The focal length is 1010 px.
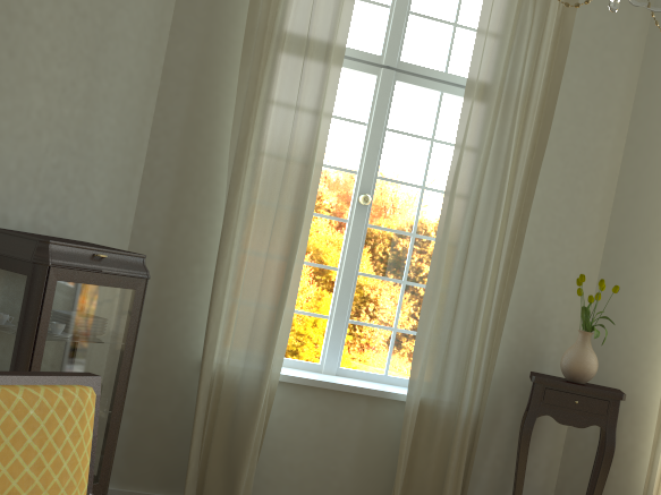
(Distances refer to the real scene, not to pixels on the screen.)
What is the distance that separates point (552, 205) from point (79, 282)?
279 centimetres

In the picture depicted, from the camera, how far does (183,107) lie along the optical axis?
546cm

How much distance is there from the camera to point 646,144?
19.2ft

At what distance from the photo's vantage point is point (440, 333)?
562cm

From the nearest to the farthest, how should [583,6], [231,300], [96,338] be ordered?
[96,338] → [231,300] → [583,6]

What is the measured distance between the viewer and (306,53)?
536 centimetres

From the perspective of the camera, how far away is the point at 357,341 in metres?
5.98

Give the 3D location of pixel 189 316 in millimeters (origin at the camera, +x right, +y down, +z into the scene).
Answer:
(-755, 376, 5491)

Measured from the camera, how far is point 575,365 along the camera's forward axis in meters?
5.47

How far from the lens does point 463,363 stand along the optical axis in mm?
5573

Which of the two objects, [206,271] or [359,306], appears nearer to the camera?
[206,271]

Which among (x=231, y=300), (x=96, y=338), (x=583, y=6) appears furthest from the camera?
(x=583, y=6)

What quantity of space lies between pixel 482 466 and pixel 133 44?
3034 millimetres

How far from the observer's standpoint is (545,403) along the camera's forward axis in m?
5.44

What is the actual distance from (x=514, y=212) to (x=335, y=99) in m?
1.19

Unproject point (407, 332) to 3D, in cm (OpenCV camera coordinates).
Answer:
(47, 51, 603)

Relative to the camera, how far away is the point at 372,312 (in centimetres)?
599

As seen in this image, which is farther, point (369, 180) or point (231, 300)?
point (369, 180)

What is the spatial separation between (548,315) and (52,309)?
2.88m

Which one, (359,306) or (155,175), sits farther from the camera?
(359,306)

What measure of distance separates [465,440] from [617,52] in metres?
2.44

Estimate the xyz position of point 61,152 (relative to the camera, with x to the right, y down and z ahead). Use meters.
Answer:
(-1.29, -0.45, 4.99)

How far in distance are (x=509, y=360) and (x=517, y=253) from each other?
2.17 ft
